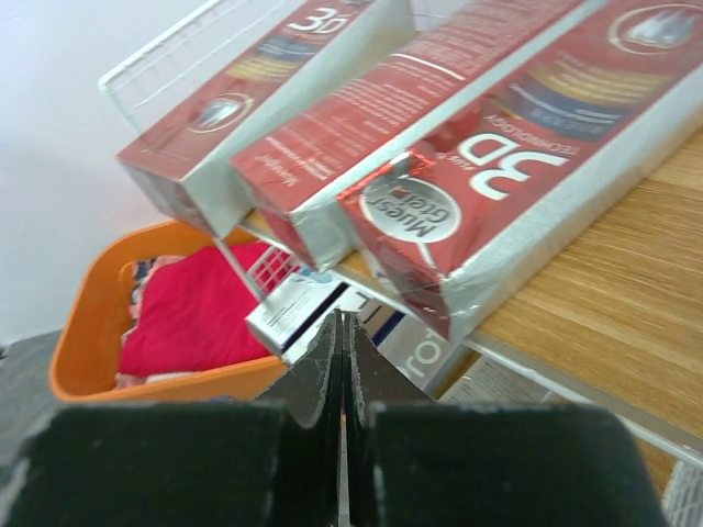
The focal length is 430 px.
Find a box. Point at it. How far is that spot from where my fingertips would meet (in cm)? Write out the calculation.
Where the fingertips would meet: at (343, 324), depth ≈ 14.9 cm
Box: at (469, 211), depth ≈ 13.4 cm
Ahead = object depth - fingertip depth = 13.4 - 14.9 = -1.5 cm
Right of the fingertips ≈ 3.9 cm
Down from the fingertips ≈ -3.7 cm
Straight-line distance = √(ahead² + right² + down²) = √((-1.5)² + 3.9² + (-3.7)²) = 5.6 cm
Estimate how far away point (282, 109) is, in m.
0.21
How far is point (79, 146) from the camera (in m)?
0.55
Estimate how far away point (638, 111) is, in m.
0.14
